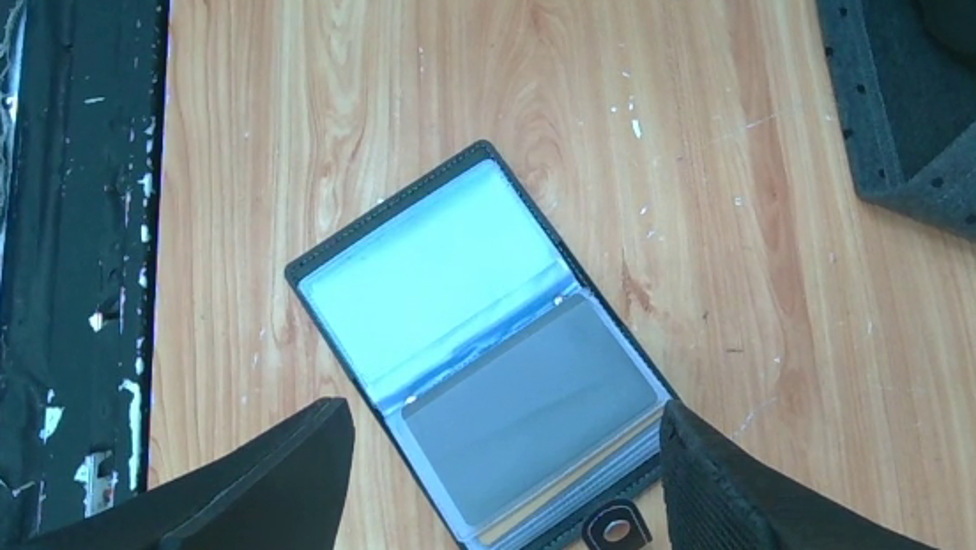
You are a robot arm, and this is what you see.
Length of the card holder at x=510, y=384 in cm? ~15.2 cm
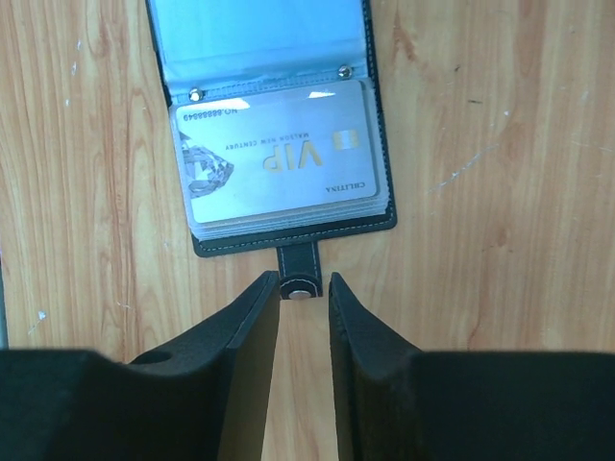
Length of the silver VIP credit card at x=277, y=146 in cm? ~8.8 cm
